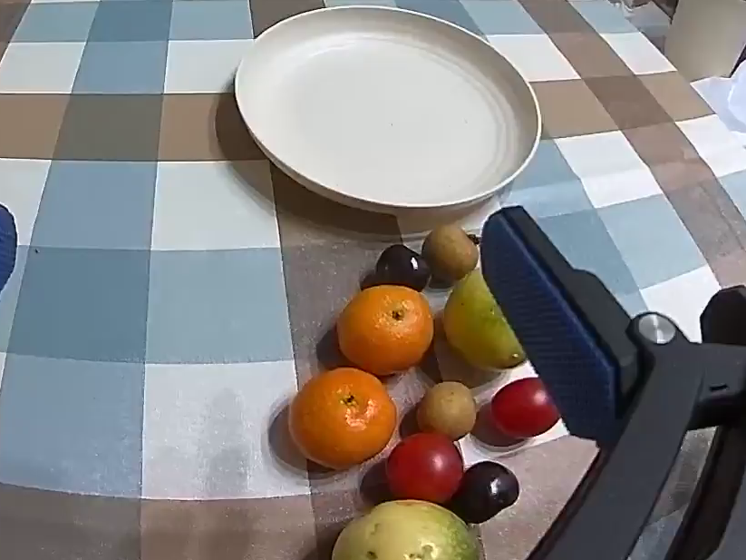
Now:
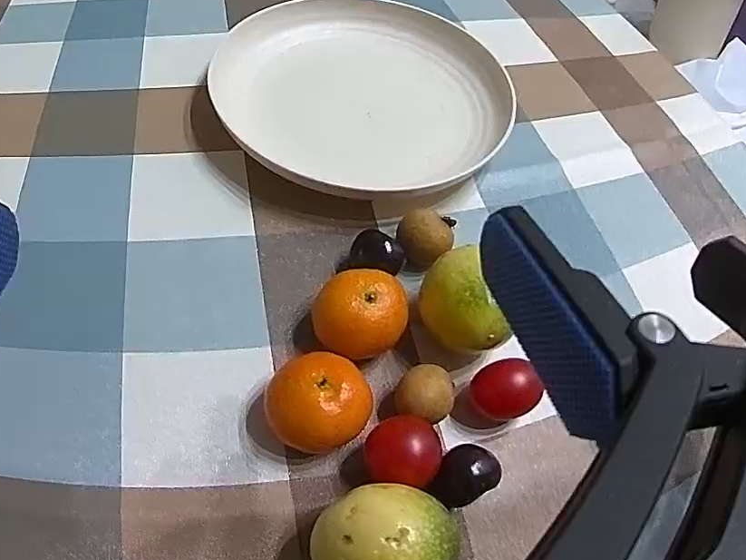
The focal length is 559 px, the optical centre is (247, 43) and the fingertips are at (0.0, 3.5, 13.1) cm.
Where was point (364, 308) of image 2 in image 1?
[391, 324]
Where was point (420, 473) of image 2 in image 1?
[441, 489]
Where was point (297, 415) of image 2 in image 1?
[322, 430]
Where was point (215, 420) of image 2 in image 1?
[236, 433]
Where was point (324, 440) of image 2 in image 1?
[348, 455]
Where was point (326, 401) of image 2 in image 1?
[352, 418]
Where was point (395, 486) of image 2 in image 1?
[418, 503]
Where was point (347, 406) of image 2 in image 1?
[372, 422]
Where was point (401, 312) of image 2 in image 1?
[426, 330]
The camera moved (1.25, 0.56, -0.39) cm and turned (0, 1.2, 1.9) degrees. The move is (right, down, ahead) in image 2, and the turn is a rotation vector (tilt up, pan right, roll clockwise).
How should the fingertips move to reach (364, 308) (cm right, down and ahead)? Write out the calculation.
Match in image 1: (391, 324)
Lens distortion: too large to triangulate
Depth by eye: about 24.3 cm
Right of the camera: about 5.7 cm
Down from the camera: about 12.7 cm
From the fingertips = (right, down, depth) - fingertips = (5.7, 12.7, 24.3) - (0.0, 3.5, 13.1) = (5.7, 9.2, 11.2) cm
If I closed now, would that point be between the fingertips? no
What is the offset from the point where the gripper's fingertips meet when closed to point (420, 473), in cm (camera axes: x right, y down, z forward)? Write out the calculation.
Match in image 1: (441, 489)
Lens distortion: too large to triangulate
Depth by eye: about 17.5 cm
Right of the camera: about 7.3 cm
Down from the camera: about 18.1 cm
From the fingertips = (right, down, depth) - fingertips = (7.3, 18.1, 17.5) - (0.0, 3.5, 13.1) = (7.3, 14.6, 4.4) cm
If I closed now, would that point be between the fingertips? no
